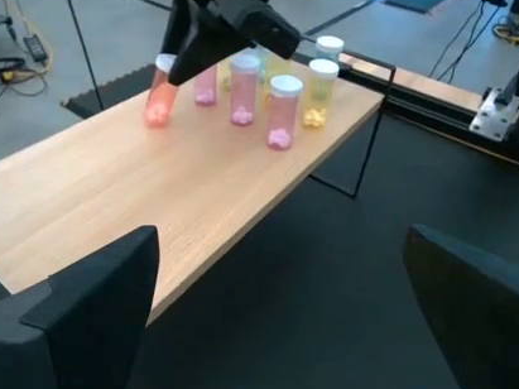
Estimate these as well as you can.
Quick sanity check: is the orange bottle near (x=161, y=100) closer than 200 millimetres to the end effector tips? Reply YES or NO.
NO
